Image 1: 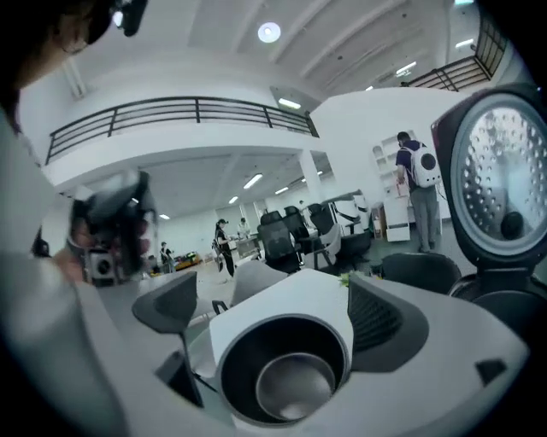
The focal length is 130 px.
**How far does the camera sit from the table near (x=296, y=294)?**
around 0.54 meters

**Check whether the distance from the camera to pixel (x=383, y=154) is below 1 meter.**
no

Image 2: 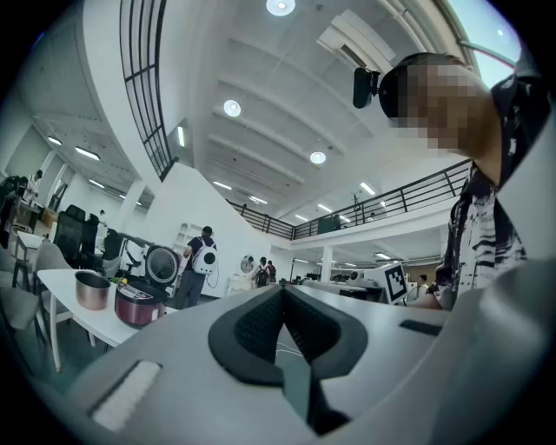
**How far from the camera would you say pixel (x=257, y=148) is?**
around 5.82 meters

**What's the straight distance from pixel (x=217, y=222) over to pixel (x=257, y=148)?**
around 4.20 meters

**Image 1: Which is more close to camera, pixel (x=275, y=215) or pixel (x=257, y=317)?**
pixel (x=257, y=317)

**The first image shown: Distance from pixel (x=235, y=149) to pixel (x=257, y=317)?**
around 2.26 meters

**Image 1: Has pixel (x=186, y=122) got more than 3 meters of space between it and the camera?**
no

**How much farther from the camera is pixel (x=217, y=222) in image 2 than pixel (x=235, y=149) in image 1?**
1.70 meters

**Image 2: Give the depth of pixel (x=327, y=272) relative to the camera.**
around 4.10 meters

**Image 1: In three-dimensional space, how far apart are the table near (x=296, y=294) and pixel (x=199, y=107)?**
around 3.03 meters

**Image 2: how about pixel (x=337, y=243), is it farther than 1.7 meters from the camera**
yes

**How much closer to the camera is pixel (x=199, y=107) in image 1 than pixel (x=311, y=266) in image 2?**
7.58 meters

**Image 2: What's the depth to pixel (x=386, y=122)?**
around 3.15 meters

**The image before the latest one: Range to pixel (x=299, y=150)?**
around 2.77 meters

